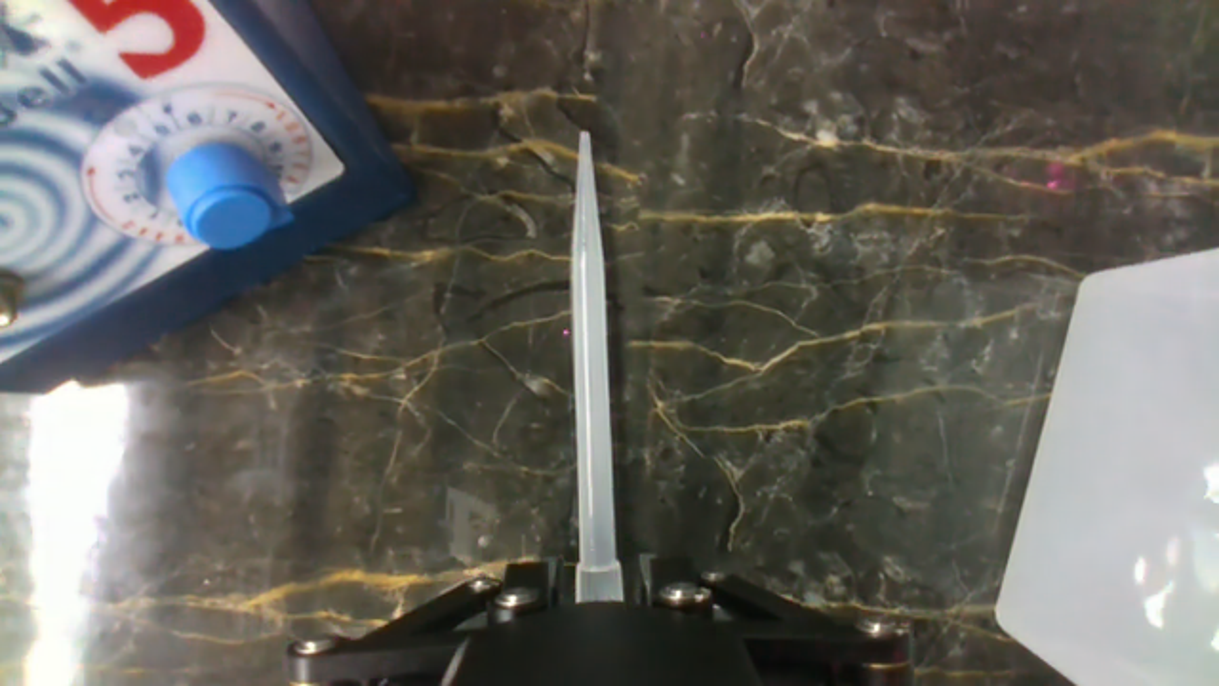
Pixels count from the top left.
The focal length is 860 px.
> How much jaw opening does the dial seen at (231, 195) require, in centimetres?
approximately 2.2 cm
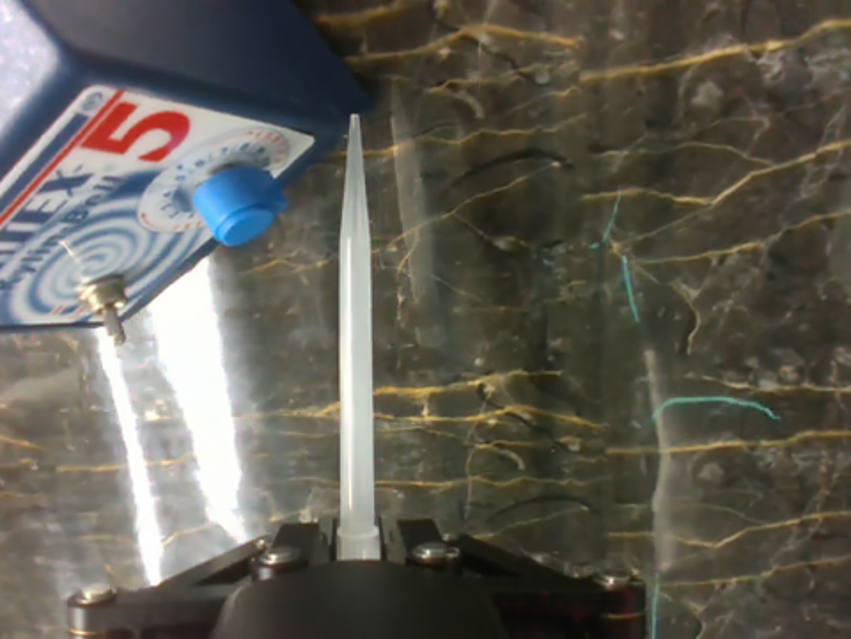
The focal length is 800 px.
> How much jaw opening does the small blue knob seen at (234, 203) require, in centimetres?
approximately 2.5 cm
